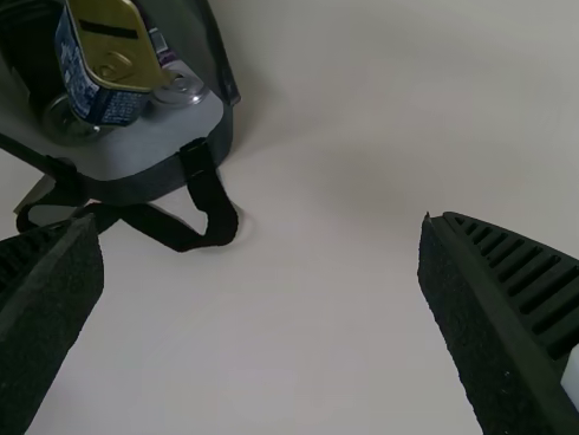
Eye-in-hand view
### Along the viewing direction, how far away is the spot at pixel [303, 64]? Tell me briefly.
389 millimetres, roughly.

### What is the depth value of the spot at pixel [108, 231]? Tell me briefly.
Depth: 369 millimetres.

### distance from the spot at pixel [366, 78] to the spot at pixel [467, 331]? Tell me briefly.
Around 316 millimetres, point to point.

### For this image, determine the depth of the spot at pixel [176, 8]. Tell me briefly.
That's 286 millimetres.

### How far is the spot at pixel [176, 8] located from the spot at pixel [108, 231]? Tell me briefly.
It comes to 180 millimetres.

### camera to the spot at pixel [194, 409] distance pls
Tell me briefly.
310 millimetres, roughly.

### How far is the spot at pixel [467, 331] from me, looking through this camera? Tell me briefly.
Estimated at 88 millimetres.

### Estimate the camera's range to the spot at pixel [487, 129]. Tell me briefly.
It's roughly 338 millimetres from the lens.

